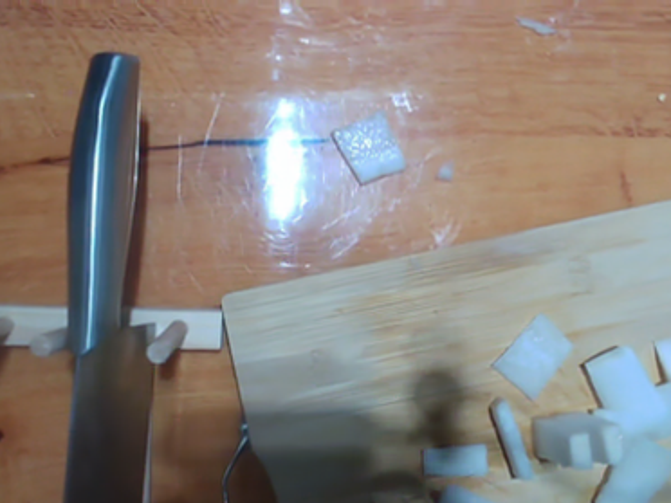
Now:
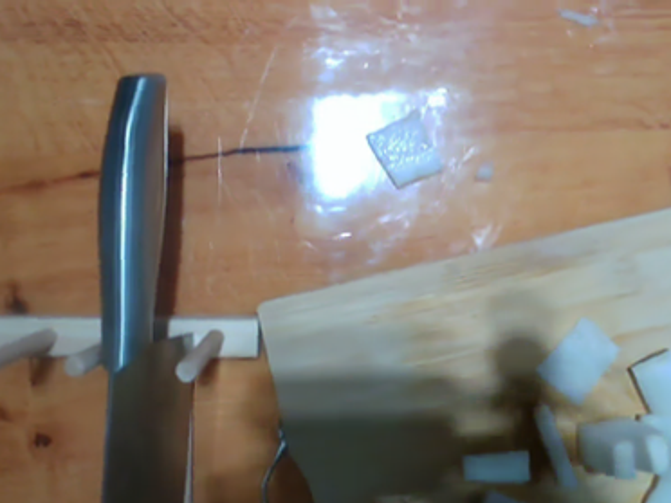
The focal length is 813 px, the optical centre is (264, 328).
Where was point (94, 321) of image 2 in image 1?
[54, 309]
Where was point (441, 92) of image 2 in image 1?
[404, 93]
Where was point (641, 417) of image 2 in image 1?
[593, 411]
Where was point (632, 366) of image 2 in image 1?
[585, 362]
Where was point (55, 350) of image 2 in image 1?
[11, 339]
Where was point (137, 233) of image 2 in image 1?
[109, 213]
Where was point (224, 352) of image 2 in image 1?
[187, 344]
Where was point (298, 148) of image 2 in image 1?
[264, 142]
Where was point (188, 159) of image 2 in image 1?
[153, 149]
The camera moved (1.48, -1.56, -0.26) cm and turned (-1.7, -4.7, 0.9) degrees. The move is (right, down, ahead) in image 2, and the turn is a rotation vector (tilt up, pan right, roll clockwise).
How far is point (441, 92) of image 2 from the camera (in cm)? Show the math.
Same point in image 1: (404, 93)
Lens distortion: small
With the camera's turn undone = (404, 93) rotated by (1.7, 4.7, -0.9) degrees = (471, 59)
Parallax in y = 59 - 92 = -33 px
Pixels from centre = 59 - 328 = -269 px
Depth = (focal length · move down - pixels from centre · move ahead) / parallax = (813 · (-1.56) - (-269) · (-0.26)) / (-33) = (-1268.28 - 69.94) / (-33) = -1338.22 / (-33) = 40.6 cm
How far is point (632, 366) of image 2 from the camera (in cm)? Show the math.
Same point in image 1: (585, 362)
Lens distortion: small
With the camera's turn undone = (585, 362) rotated by (1.7, 4.7, -0.9) degrees = (665, 333)
Parallax in x = 665 - 632 = 33 px
Pixels from centre = 665 - 264 = 401 px
Depth = (focal length · move right - pixels from centre · move ahead) / parallax = (813 · 1.48 - 401 · (-0.26)) / 33 = (1203.24 - (-104.26)) / 33 = 1307.5 / 33 = 39.6 cm
